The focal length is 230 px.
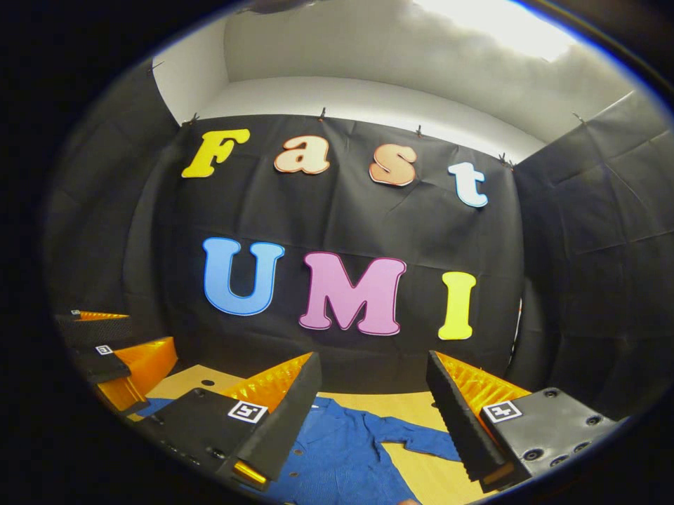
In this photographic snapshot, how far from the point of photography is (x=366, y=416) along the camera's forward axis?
0.529 metres

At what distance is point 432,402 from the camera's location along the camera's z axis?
632mm

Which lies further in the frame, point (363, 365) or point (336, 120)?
point (336, 120)

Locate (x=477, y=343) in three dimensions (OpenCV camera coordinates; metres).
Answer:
(0.582, 0.441, 0.743)

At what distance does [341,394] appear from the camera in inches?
28.85

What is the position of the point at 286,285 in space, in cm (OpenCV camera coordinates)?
(-18.4, 13.5, 79.6)

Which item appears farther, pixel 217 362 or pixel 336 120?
pixel 336 120

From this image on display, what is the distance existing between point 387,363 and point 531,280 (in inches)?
31.70

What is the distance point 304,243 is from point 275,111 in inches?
48.41

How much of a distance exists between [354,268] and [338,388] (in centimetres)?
54.8

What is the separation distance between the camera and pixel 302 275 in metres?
0.802

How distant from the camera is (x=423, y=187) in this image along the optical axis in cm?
87.8

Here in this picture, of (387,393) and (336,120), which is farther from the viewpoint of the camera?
(336,120)

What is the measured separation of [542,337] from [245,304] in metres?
1.267

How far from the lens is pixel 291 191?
0.853 m

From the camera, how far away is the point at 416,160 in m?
0.916

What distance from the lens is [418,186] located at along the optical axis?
87.8cm

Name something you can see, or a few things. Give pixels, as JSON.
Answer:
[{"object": "bench", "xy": [427, 473]}]
